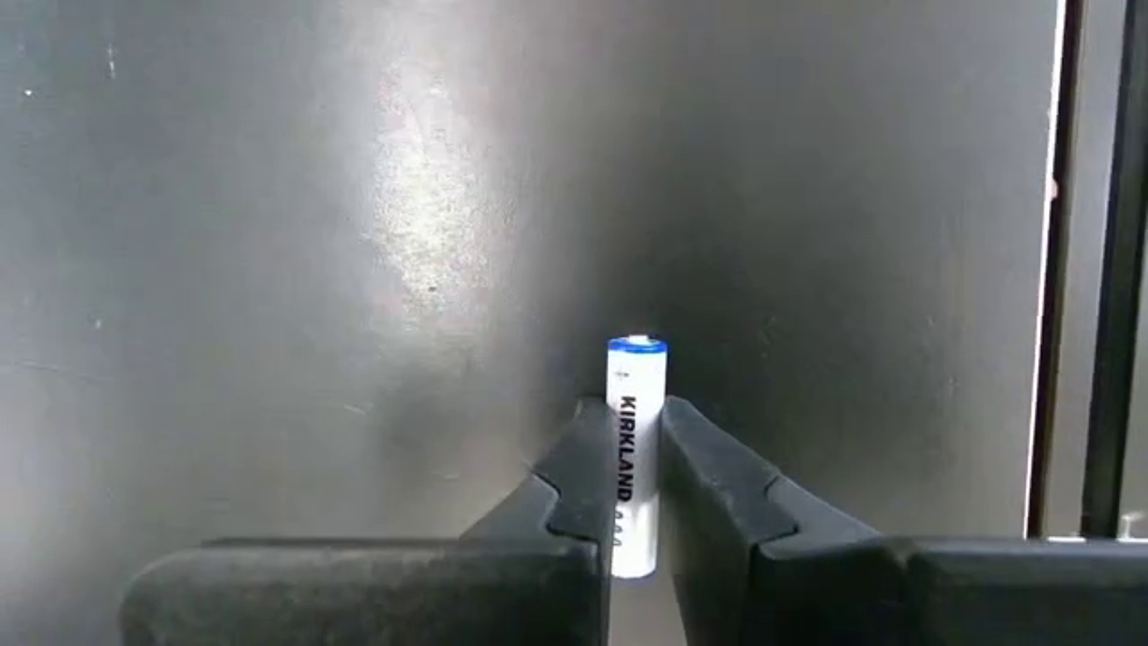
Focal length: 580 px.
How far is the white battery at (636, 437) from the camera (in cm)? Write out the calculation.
Real size ≈ 3.7 cm
Opposite edges: (636, 336), (636, 576)
Size in the image = 576 − 336 = 240 px
Distance from the camera = focal length × real size ÷ size in the image = 580 × 3.7 ÷ 240 = 8.9 cm
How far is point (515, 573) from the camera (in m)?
0.034
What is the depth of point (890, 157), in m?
0.080
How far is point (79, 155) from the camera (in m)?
0.100
